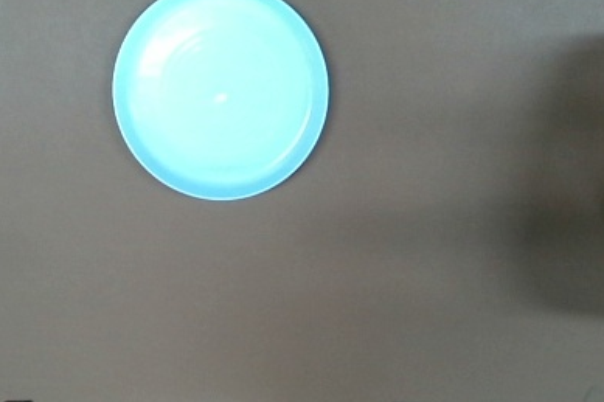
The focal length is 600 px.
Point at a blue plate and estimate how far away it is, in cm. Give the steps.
Location: (219, 70)
Opposite edges: (114, 90), (328, 90)
Span in pixels = 328 - 114 = 214 px
True span ≈ 18.6 cm
Distance from the camera = focal length · true span / span in pixels = 600 · 18.6 / 214 = 52.1 cm
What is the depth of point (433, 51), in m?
0.517
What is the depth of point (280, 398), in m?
0.599
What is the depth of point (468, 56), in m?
0.517
